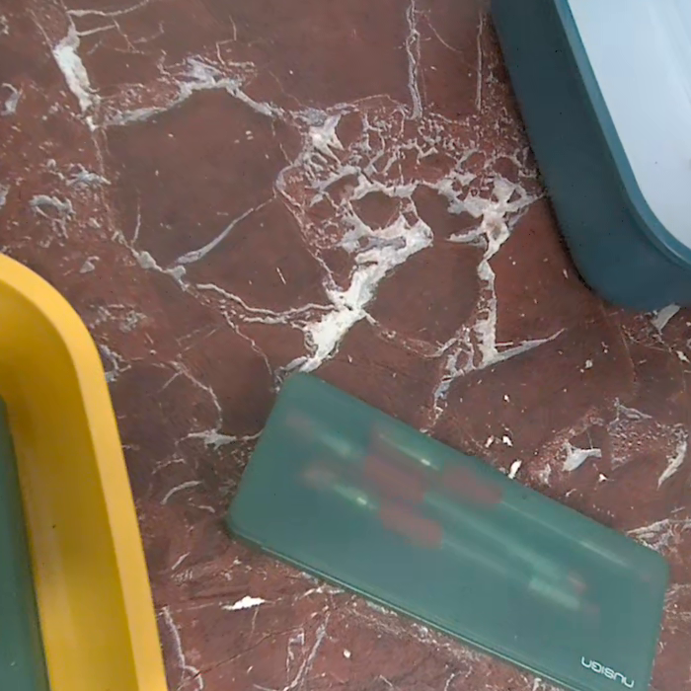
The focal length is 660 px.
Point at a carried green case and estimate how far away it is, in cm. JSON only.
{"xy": [384, 511], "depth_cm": 28.2}
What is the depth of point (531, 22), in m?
0.352
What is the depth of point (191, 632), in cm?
26.7
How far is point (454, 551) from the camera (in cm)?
28.7
